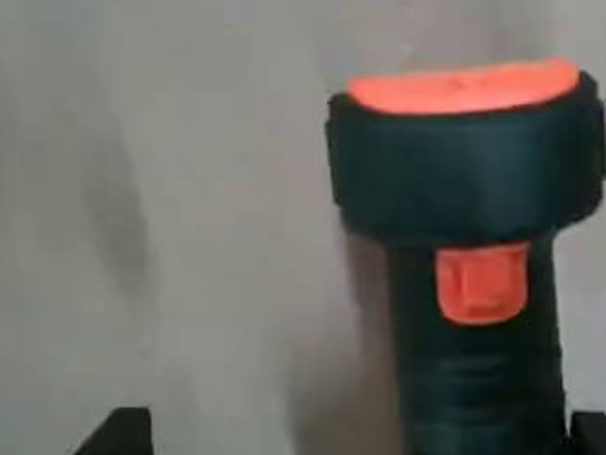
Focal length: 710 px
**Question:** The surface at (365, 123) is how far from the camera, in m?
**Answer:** Around 0.117 metres.

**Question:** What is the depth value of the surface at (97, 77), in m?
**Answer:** It's roughly 0.178 metres from the lens.

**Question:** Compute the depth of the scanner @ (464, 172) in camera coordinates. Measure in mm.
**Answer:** It's roughly 109 millimetres from the lens.

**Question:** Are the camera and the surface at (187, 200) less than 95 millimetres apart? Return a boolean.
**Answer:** False

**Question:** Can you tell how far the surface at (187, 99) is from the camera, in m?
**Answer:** I'd say 0.178 metres.

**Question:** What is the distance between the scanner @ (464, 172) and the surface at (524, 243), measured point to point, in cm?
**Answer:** 1.6 centimetres or so.

